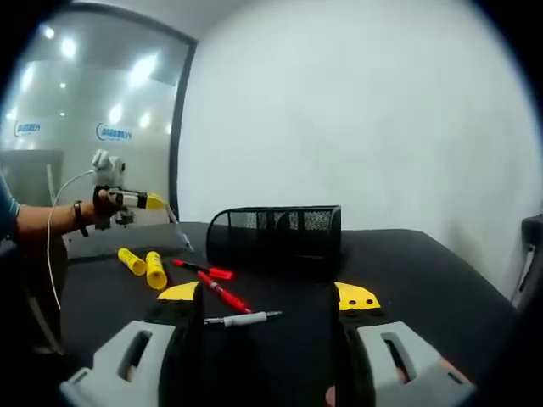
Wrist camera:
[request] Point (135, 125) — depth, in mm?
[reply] The depth is 785 millimeters.
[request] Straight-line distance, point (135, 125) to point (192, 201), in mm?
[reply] ~611 millimeters
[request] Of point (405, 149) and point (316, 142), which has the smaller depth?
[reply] I'd say point (405, 149).
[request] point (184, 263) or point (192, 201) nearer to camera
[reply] Point (184, 263) is closer.
